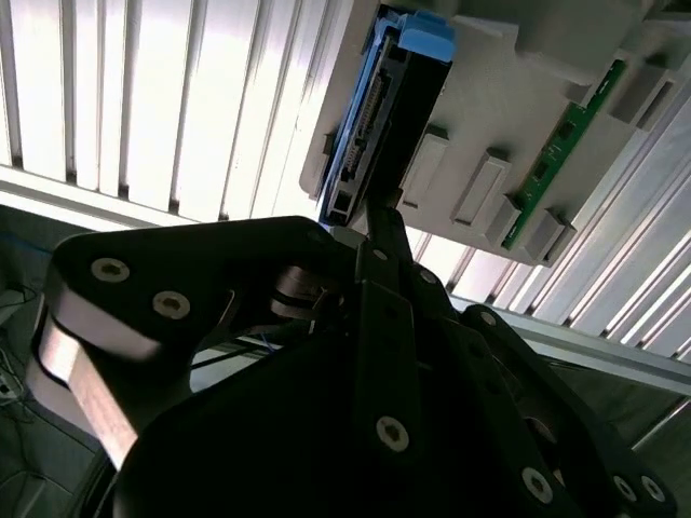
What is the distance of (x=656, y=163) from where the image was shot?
12.09 inches

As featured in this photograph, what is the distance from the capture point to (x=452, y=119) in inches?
11.31

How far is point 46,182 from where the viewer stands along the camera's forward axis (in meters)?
0.33

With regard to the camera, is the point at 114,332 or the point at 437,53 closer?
the point at 114,332

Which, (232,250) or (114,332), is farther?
(232,250)

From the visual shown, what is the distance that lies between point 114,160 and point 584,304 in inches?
16.05

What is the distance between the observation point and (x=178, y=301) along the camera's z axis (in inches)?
3.00

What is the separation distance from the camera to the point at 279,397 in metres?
0.07

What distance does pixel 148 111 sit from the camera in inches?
11.84

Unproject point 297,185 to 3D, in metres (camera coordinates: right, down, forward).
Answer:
(-0.036, -0.055, 0.327)

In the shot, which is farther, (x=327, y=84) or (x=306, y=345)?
(x=327, y=84)

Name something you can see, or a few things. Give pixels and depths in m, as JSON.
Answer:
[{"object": "green memory module", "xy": [567, 135], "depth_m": 0.275}]

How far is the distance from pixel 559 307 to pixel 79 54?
0.42 metres

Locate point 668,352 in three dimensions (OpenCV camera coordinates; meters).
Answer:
(0.309, 0.091, 0.403)

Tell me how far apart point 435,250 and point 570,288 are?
126mm

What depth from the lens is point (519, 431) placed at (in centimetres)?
7.6

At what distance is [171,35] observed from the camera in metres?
0.27

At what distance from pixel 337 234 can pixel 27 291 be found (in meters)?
1.71
